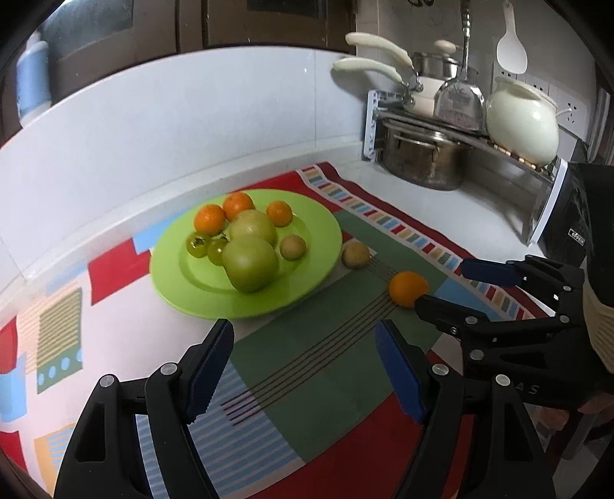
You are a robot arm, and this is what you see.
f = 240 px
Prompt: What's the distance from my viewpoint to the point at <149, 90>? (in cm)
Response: 19.3

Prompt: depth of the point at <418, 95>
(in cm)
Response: 32.3

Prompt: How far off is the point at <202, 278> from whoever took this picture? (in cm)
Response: 22.8

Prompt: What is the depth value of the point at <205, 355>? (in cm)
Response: 8.2

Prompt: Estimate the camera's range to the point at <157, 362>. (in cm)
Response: 16.1

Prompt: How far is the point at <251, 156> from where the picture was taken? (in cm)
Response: 35.4

